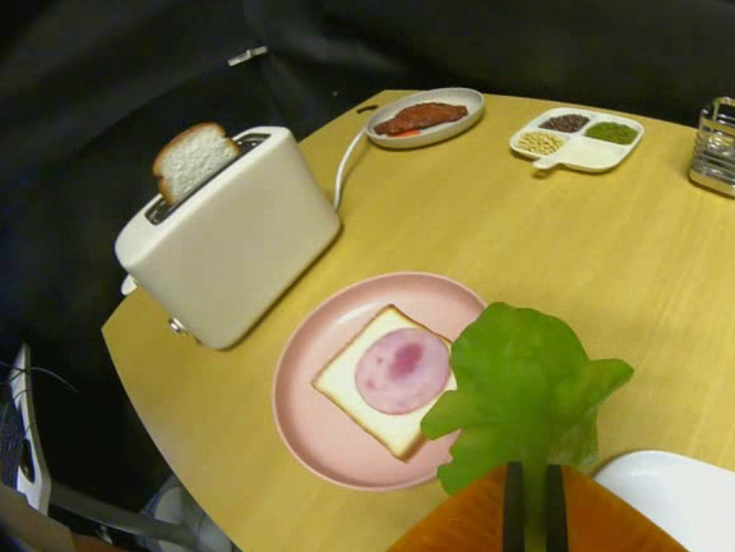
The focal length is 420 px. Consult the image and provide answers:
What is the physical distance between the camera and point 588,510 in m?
0.090

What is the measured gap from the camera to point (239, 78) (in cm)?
97.2

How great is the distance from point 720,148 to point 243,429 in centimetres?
59.4

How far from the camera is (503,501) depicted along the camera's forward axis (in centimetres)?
10.4

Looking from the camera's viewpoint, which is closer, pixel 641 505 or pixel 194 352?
pixel 641 505

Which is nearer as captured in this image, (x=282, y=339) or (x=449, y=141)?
(x=282, y=339)

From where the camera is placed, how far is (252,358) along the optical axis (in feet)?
1.438

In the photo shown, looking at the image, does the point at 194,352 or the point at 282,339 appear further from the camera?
the point at 194,352

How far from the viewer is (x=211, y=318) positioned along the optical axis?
420mm

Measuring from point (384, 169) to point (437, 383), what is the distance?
408 millimetres

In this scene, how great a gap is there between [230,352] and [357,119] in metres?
0.578

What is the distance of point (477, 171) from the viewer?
1.693 ft

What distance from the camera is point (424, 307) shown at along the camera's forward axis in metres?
0.370

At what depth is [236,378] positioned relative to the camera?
1.409 feet

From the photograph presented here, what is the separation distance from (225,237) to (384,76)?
69.6 centimetres

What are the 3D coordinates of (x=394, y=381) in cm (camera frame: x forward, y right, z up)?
(31.3, 1.8, -9.1)

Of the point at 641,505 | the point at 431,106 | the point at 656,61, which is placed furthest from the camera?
the point at 431,106

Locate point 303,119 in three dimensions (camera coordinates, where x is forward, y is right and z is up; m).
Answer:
(1.110, -0.220, 0.491)

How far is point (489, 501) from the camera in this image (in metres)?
0.106

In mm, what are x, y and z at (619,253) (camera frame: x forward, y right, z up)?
(337, 230, 28)

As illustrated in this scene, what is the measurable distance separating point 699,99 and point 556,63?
0.807ft

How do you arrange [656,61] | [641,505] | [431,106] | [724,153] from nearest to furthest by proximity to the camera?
[641,505]
[724,153]
[656,61]
[431,106]

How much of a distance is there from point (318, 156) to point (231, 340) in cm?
42.5
